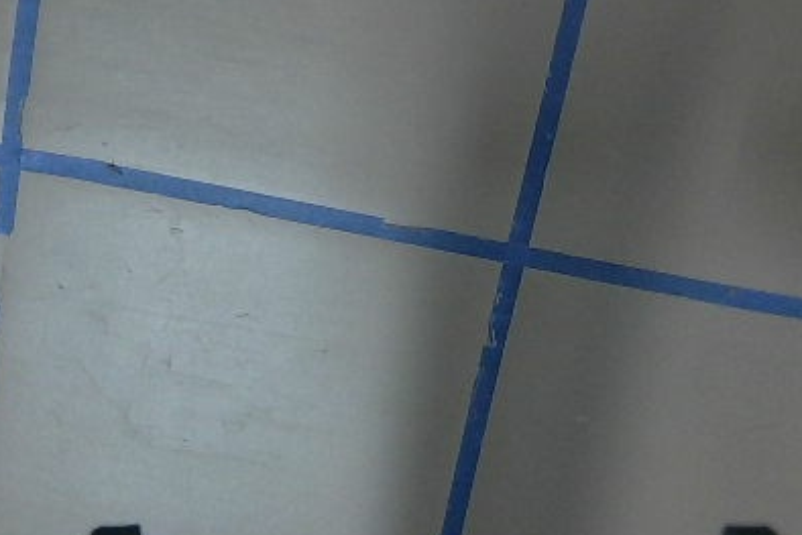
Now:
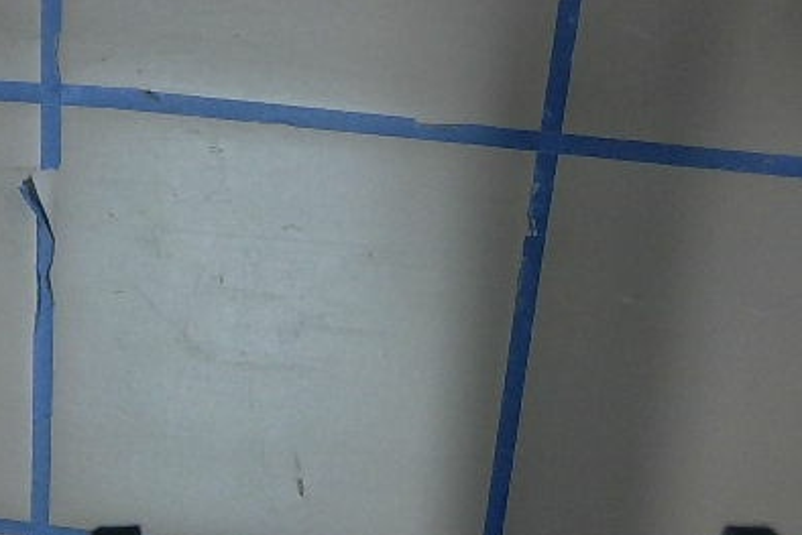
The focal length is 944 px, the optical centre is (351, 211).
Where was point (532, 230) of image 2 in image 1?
[491, 341]
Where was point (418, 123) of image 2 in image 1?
[386, 222]
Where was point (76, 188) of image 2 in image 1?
[27, 255]
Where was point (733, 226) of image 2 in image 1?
[692, 355]
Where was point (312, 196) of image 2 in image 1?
[271, 286]
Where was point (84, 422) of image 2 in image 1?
[11, 497]
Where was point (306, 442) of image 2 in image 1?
out of view
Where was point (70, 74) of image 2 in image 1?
[32, 139]
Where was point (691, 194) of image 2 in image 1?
[652, 318]
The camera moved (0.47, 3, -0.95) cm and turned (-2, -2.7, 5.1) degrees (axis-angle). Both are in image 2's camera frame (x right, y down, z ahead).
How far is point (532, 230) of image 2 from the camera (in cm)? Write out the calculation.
In image 1: (491, 341)
Lens distortion: small
With the camera's turn undone = (491, 341) rotated by (2, 2.7, -5.1) degrees = (546, 294)
Parallax in y = 294 - 230 = 64 px
Pixels from centre = 294 - 211 = 83 px
Depth = (focal length · move down - pixels from centre · move ahead) / parallax = (944 · 3 - 83 · (-0.95)) / 64 = (2832 - (-78.85)) / 64 = 2910.85 / 64 = 45.5 cm
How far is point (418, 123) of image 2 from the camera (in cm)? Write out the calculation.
In image 1: (386, 222)
Lens distortion: small
With the camera's turn undone = (386, 222) rotated by (2, 2.7, -5.1) degrees = (430, 184)
Parallax in y = 184 - 123 = 61 px
Pixels from centre = 184 - 211 = -27 px
Depth = (focal length · move down - pixels from centre · move ahead) / parallax = (944 · 3 - (-27) · (-0.95)) / 61 = (2832 - 25.65) / 61 = 2806.35 / 61 = 46.0 cm
